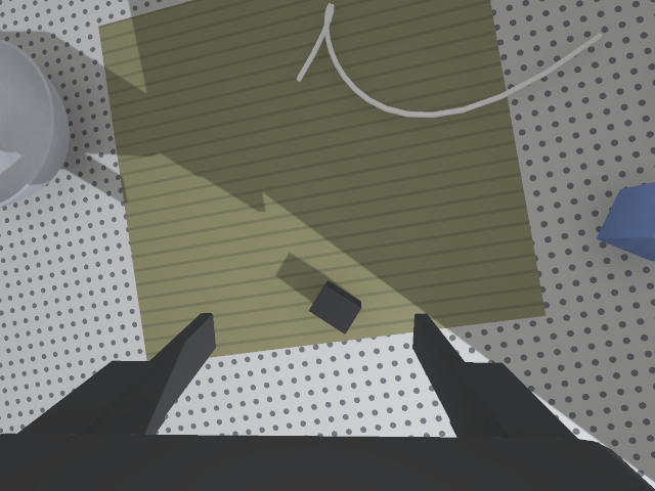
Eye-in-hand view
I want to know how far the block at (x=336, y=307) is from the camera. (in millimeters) approx. 222 mm
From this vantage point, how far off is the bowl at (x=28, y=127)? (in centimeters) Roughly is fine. approx. 28 cm
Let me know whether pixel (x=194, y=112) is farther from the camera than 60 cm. no
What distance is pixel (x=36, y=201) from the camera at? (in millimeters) approx. 286 mm
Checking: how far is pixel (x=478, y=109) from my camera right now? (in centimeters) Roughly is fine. approx. 24 cm
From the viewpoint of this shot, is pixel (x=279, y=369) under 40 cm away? yes
